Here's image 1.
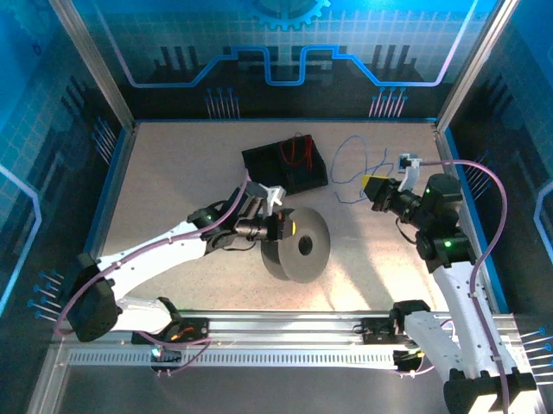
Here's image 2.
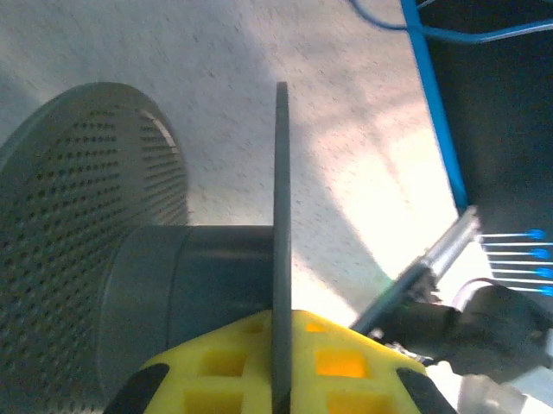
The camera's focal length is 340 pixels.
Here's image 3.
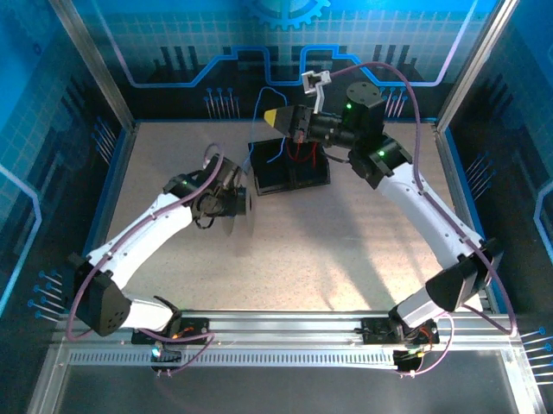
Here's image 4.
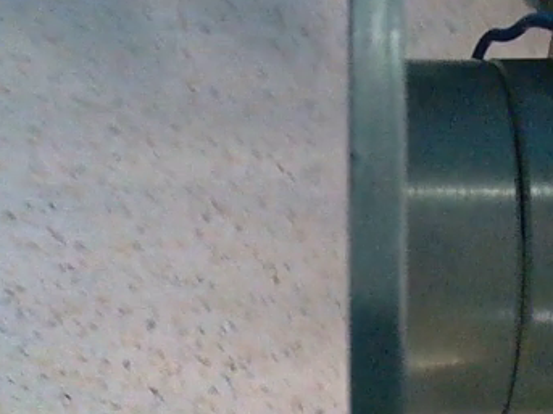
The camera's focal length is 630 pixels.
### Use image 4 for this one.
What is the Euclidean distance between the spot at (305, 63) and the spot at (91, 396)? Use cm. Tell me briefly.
approx 16.3cm

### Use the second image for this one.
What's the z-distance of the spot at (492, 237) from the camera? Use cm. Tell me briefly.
Looks like 62.2cm.

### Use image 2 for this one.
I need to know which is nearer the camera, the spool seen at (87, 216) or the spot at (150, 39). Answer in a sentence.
It looks like the spool seen at (87, 216) is nearer.

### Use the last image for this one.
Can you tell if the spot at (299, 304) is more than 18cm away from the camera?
Yes

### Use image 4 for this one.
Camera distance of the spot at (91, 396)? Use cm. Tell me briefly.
Somewhere near 26.2cm.

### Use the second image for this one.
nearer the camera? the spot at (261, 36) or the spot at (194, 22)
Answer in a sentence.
The closer one is the spot at (194, 22).

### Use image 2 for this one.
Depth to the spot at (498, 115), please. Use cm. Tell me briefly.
Roughly 54.8cm.

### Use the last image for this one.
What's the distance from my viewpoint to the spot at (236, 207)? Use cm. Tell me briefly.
Around 26.5cm.

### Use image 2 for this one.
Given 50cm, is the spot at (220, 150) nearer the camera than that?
Yes

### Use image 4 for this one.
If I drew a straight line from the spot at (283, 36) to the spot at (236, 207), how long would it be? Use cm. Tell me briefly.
~7.4cm

